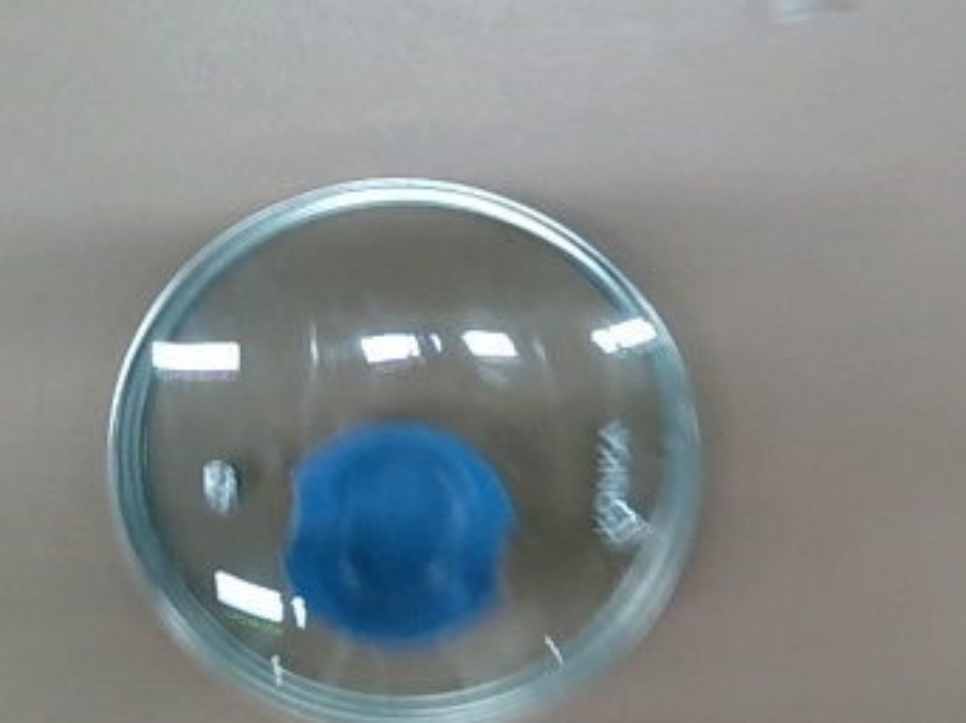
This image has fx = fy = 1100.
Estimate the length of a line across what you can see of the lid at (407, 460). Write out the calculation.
True size ≈ 17.4 cm
Edge pixels: (111, 460), (699, 460)
Size in pixels = 699 - 111 = 588 px
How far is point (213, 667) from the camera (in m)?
0.339
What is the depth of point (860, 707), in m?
0.366
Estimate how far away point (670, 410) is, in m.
0.329
